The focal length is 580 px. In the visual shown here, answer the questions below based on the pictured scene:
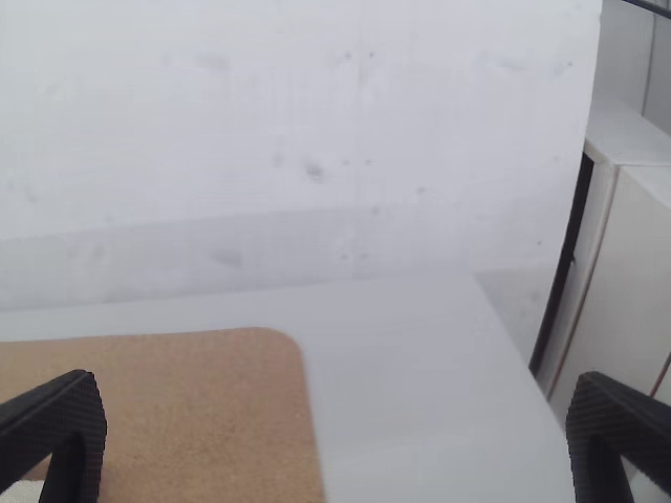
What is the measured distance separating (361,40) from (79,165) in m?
0.32

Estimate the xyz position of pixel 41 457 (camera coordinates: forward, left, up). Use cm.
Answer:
(7.3, 4.7, -3.0)

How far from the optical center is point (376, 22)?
526 millimetres

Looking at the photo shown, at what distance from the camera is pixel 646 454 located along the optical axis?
0.07 m

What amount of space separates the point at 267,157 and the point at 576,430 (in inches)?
20.83

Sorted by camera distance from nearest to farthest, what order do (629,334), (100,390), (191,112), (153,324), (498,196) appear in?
(100,390), (153,324), (191,112), (498,196), (629,334)

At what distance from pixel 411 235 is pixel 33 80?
1.568ft

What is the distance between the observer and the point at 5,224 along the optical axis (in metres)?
0.55

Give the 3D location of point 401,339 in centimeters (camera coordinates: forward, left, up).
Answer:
(48.5, -4.9, -6.3)

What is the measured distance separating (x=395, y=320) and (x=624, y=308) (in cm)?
51.2

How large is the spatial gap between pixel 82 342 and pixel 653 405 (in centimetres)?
48.5

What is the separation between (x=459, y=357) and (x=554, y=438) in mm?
112

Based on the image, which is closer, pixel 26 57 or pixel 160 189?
pixel 26 57

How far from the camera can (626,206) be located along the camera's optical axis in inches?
30.73

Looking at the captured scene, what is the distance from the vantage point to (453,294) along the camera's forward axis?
0.54m

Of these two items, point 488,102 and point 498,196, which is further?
point 498,196

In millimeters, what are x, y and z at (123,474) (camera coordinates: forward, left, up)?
(353, 154, -147)

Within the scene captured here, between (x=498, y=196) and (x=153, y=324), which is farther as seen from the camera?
(x=498, y=196)

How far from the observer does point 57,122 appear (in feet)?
1.65

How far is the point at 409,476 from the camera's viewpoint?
366mm

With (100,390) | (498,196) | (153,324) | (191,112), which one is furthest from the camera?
(498,196)

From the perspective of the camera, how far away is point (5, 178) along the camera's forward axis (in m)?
0.52

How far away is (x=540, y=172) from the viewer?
690mm
